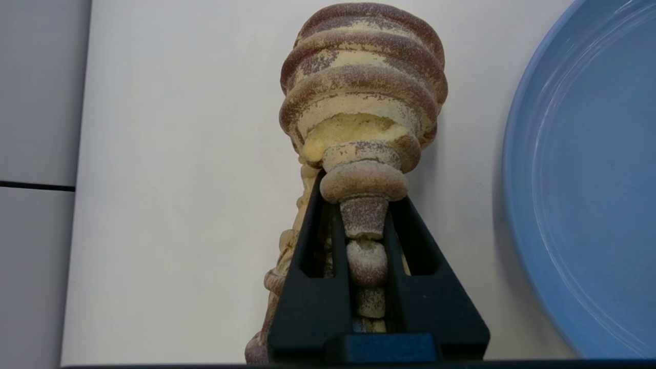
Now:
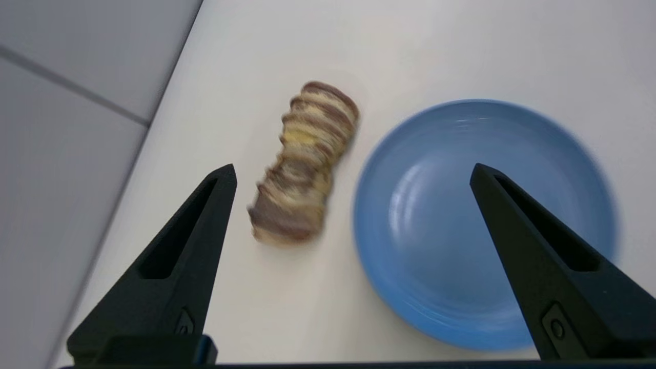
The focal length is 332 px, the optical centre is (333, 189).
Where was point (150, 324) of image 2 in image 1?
on the gripper
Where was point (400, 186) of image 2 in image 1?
[572, 166]
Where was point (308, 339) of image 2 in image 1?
out of view
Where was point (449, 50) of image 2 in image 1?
out of view
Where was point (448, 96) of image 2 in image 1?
out of view
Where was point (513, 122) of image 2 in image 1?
out of view
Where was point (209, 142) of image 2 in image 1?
[179, 196]
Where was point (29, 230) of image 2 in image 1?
out of view
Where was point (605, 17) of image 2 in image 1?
out of view
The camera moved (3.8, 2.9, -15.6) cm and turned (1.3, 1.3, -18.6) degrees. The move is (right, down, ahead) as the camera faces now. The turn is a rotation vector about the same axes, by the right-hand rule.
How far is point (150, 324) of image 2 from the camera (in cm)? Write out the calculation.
In image 1: it moves with the camera, so can't triangulate
Depth: about 6.3 cm
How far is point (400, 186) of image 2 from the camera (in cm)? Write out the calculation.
In image 1: (572, 166)
Lens distortion: small
Corrected for the turn = (572, 166) rotated by (-1.3, -1.3, 18.6) degrees = (555, 249)
Parallax in x = 555 - 400 = 155 px
Pixels from centre = 555 - 333 = 222 px
Depth = (focal length * move right - pixels from centre * move ahead) / parallax = (332 * 3.8 - 222 * (-15.6)) / 155 = (1261.6 - (-3463.2)) / 155 = 4724.8 / 155 = 30.5 cm
